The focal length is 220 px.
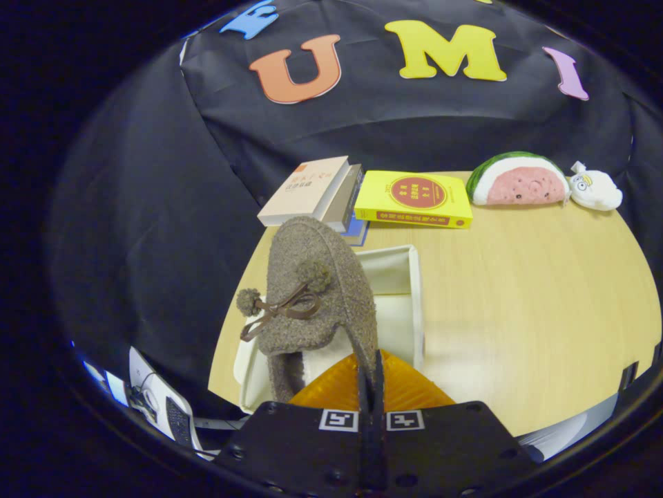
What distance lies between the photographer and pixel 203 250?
84.0cm

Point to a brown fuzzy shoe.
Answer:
(318, 290)

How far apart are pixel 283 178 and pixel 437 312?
2.754ft

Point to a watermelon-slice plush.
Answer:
(518, 180)

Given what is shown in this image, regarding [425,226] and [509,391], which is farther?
[425,226]

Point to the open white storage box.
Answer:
(408,290)

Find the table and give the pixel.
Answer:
(526, 303)

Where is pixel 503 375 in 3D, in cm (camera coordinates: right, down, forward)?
(24.5, 22.8, 20.6)

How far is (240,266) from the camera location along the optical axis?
3.317 feet

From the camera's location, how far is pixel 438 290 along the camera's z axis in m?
0.358

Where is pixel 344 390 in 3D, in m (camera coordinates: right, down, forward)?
(0.002, 0.081, 0.090)

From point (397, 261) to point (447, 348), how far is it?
0.616ft

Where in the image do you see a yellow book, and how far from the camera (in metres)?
(414, 199), 0.467 metres

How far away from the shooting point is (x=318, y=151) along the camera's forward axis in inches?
30.48

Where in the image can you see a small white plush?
[594, 189]

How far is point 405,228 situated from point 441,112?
0.495 metres

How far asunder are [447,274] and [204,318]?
0.986 metres

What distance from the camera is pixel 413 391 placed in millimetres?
81

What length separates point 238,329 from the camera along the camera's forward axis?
42.2 centimetres

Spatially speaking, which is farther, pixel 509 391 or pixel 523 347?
pixel 523 347

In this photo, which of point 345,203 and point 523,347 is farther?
point 345,203

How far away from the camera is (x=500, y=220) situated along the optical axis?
1.368 feet

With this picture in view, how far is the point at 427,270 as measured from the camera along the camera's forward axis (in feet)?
1.295
